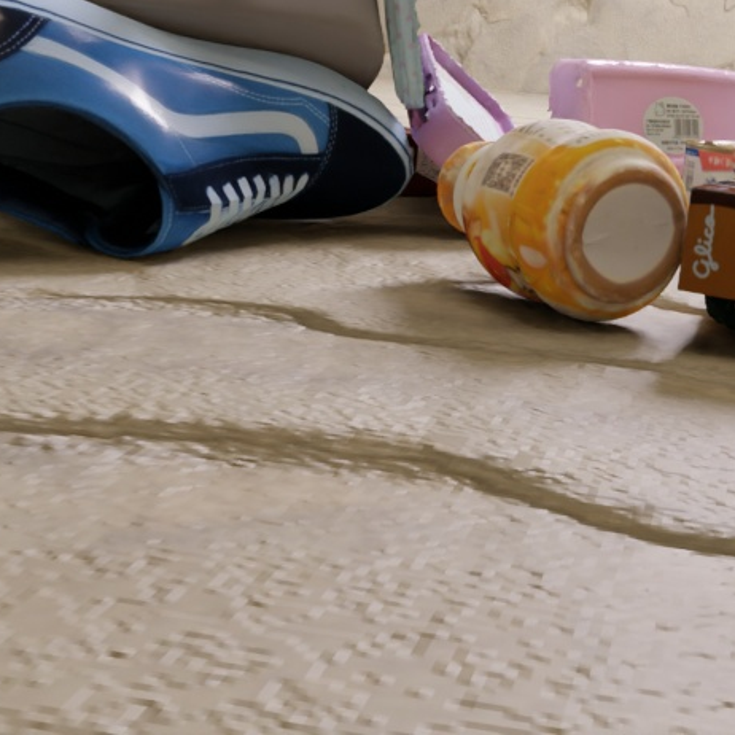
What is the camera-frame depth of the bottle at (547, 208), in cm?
50.2
